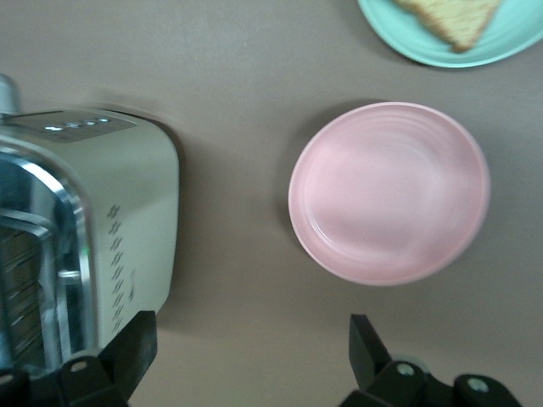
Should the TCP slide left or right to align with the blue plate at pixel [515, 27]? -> Confirmed: right.
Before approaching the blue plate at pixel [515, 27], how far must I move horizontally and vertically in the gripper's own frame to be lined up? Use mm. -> The gripper should go 221 millimetres right and 208 millimetres up.
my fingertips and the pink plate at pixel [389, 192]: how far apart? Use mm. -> Looks like 251 millimetres.
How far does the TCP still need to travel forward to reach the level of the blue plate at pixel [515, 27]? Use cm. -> Around 14.1 centimetres forward.
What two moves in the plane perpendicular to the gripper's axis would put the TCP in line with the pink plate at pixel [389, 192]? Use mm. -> Shift 136 millimetres right and 60 millimetres up.
